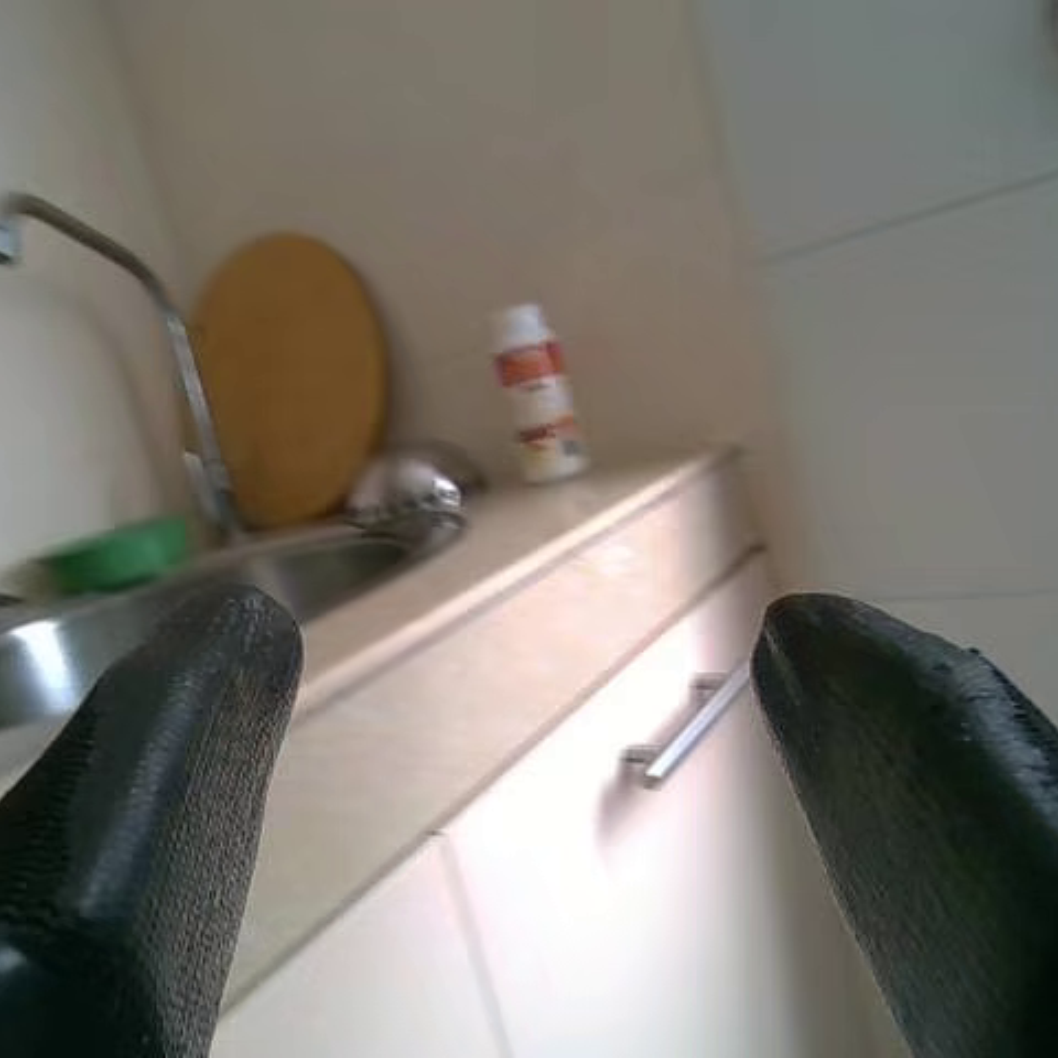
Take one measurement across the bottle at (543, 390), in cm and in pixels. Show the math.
Actual size ≈ 4.6 cm
Edges: (510, 400), (568, 384)
Size in the image = √((568 - 510)² + (400 - 384)²) = 60 px
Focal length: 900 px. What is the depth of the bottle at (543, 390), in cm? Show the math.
Depth = focal length × actual size / size in the image = 900 × 4.6 / 60 = 69.0 cm
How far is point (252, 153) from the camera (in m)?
0.88
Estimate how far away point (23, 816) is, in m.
0.06
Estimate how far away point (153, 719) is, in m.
0.07
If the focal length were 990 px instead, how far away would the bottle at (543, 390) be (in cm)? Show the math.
Depth = focal length × actual size / size in the image = 990 × 4.6 / 60 = 75.9 cm
